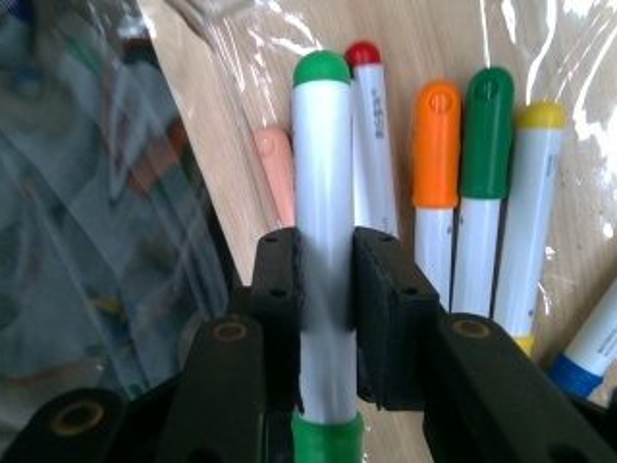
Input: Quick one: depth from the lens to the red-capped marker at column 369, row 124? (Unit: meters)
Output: 0.156
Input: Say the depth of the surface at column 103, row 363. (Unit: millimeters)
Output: 218
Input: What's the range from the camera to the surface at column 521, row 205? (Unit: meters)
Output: 0.160
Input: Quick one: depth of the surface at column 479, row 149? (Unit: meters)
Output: 0.156
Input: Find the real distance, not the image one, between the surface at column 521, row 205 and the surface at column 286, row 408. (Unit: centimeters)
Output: 12.5
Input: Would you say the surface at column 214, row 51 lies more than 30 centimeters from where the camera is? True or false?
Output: false
